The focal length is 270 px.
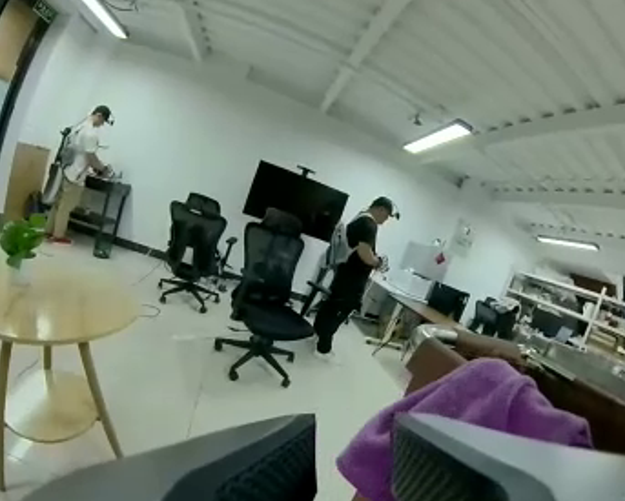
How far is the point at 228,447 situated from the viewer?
72mm

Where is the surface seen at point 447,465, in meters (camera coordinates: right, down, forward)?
(0.037, 0.062, 0.059)

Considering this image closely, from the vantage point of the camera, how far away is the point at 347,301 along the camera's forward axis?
103.17 inches

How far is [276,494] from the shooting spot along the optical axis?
72mm

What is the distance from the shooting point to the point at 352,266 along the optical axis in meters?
2.59

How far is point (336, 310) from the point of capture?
2640 millimetres

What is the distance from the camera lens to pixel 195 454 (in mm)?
67

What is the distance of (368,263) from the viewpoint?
2.45 metres

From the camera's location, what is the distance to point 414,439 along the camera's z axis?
3.06 inches

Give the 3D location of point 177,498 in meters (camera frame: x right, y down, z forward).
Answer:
(-0.035, 0.058, 0.049)

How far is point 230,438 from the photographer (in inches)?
3.12
